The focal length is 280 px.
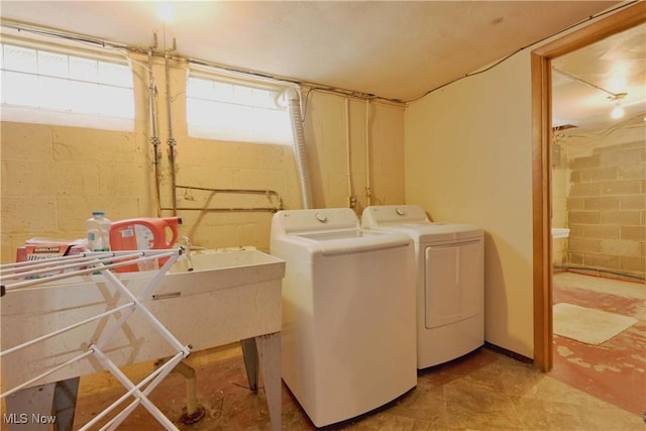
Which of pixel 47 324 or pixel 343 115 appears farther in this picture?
pixel 343 115

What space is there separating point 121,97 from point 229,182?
0.84m

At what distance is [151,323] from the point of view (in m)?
0.99

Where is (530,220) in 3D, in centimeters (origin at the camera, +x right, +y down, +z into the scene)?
(138, 3, 187)

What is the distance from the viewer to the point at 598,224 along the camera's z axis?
429 centimetres

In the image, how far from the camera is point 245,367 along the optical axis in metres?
1.78

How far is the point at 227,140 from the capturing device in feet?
6.84

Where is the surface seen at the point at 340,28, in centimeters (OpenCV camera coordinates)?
(10, -108, 162)

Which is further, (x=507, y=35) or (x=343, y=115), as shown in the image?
(x=343, y=115)

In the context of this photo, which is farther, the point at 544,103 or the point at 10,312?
the point at 544,103

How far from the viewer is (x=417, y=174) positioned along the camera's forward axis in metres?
2.71

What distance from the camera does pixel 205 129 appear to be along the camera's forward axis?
6.64ft

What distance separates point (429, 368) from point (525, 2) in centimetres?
218

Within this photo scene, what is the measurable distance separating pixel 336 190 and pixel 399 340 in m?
1.36

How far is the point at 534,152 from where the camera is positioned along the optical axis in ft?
5.92

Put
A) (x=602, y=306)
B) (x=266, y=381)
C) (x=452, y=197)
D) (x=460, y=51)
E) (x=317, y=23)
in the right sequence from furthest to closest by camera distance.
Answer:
(x=602, y=306), (x=452, y=197), (x=460, y=51), (x=317, y=23), (x=266, y=381)

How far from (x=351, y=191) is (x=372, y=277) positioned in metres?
1.24

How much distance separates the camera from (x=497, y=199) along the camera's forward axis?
205cm

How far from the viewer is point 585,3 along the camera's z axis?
1459 mm

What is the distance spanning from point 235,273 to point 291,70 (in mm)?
1650

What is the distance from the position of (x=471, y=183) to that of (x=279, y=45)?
173 centimetres

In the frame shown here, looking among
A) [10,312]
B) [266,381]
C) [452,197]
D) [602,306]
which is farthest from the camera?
[602,306]

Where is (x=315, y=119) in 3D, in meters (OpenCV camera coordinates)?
(-0.06, -0.81, 2.38)
